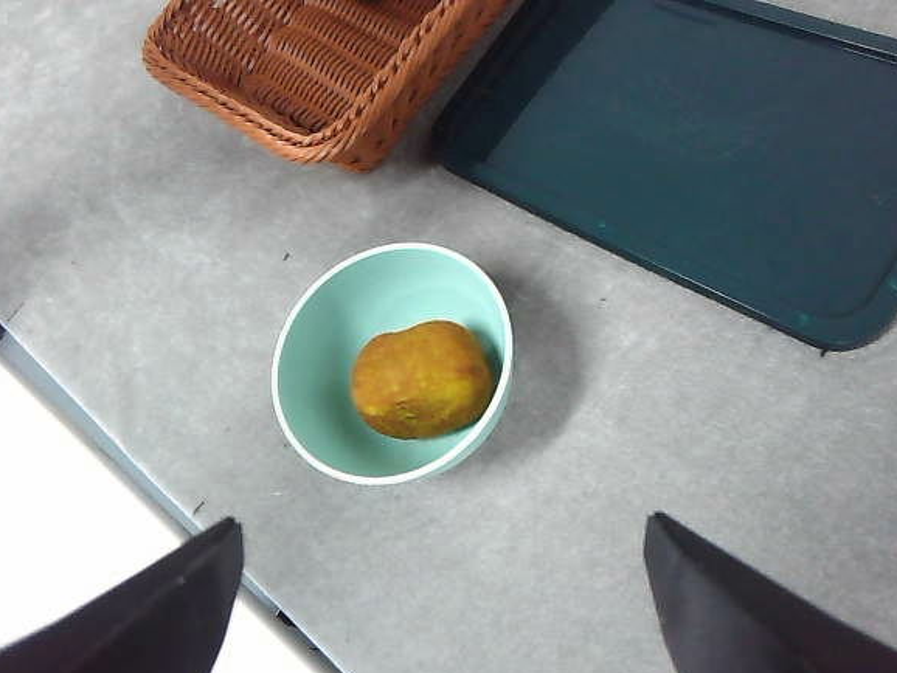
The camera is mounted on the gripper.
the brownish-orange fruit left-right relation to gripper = Left.
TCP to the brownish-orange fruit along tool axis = 193 millimeters.
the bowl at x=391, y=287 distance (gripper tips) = 249 millimeters.
